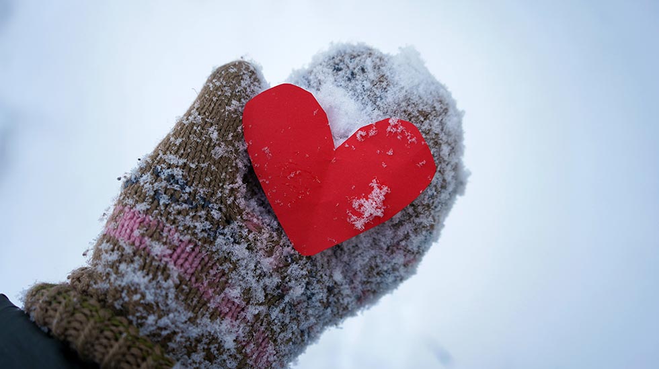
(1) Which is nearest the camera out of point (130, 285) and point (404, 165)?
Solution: point (130, 285)
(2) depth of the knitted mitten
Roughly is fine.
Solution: 28 centimetres
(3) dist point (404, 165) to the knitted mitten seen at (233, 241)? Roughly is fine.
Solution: 10 centimetres
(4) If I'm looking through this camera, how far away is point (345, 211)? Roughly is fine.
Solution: 30 centimetres
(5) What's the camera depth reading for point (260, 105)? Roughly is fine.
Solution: 30 centimetres
